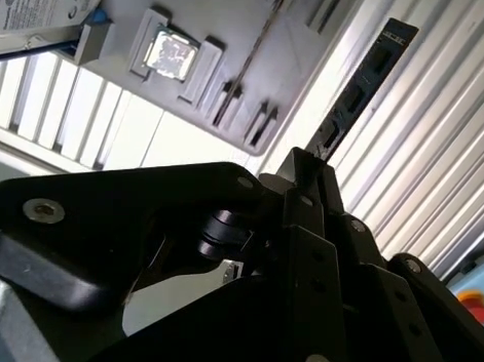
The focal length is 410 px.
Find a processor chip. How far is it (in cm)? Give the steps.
Pixel: (172, 52)
Endpoints: (161, 74), (180, 35)
Size in pixels = √((180 − 161)² + (74 − 35)²) = 43 px
Real size ≈ 3.5 cm
Depth = focal length × real size / size in pixels = 410 × 3.5 / 43 = 33.4 cm
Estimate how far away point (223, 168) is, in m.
0.110
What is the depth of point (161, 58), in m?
0.326
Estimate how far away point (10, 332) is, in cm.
6.9
